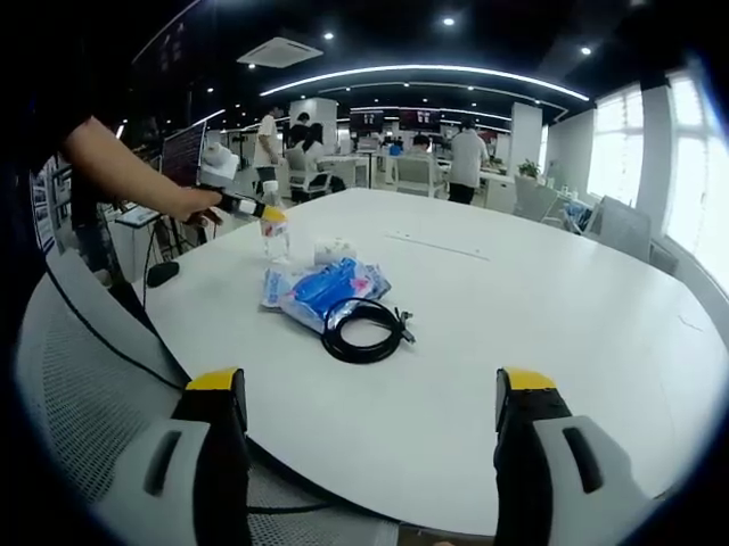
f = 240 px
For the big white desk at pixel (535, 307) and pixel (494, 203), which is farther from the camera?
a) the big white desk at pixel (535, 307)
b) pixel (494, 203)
b) pixel (494, 203)
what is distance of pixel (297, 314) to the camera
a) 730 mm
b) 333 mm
b) 333 mm
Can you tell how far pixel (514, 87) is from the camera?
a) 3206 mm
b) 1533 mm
a) 3206 mm
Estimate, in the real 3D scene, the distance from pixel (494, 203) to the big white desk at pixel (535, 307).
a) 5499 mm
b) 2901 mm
b) 2901 mm
